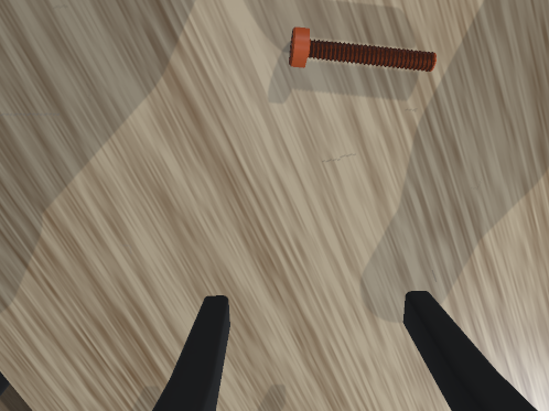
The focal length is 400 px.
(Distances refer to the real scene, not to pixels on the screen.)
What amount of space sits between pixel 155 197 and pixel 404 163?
8.8 cm

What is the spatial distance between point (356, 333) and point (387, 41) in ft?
0.361

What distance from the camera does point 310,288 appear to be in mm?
156

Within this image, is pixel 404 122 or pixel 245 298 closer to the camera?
pixel 404 122

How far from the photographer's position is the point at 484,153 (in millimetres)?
141

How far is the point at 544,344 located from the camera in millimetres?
168

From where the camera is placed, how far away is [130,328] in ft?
0.525

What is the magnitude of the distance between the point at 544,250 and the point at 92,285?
17.3 cm

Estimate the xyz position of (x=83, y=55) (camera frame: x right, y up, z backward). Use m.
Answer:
(-0.060, 0.047, -0.127)

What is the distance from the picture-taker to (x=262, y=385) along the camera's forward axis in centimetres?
17.1

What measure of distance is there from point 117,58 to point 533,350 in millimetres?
195

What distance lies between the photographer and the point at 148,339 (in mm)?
162

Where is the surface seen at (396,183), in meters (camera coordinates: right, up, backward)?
(0.043, 0.008, -0.144)

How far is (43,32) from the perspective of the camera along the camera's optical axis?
124 millimetres

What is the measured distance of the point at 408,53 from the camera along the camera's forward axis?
0.401 ft

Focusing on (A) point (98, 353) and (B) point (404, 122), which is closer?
(B) point (404, 122)
